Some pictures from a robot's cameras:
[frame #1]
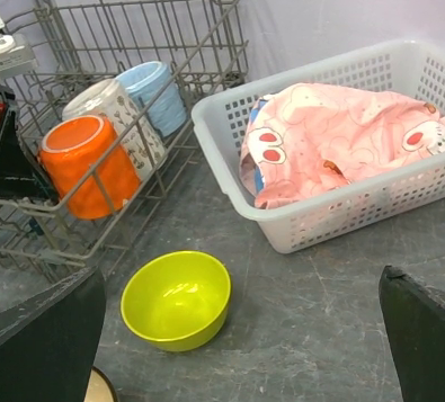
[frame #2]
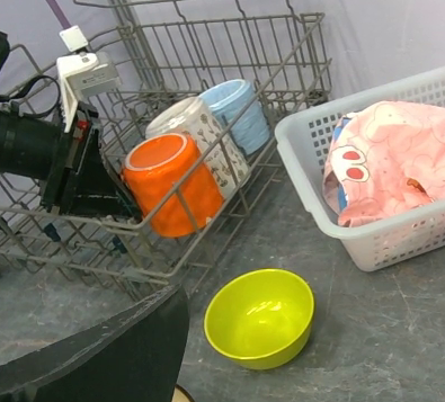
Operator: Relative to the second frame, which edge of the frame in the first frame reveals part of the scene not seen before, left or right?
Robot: right
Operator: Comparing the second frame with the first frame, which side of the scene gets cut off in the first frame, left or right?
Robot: left
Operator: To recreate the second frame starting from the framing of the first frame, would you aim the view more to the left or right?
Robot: left
